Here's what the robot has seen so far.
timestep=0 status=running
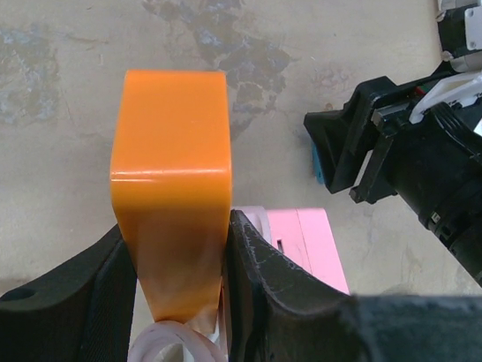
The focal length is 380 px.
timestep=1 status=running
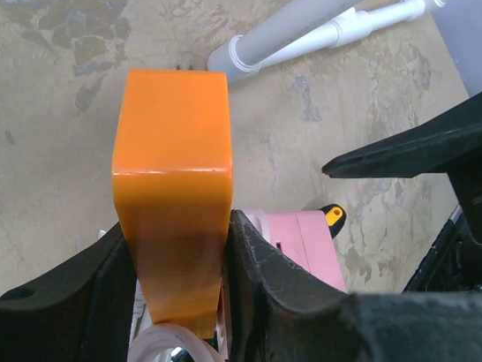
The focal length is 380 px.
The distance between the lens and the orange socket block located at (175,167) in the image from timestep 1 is 93 mm.
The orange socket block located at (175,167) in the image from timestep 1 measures 29 mm across.
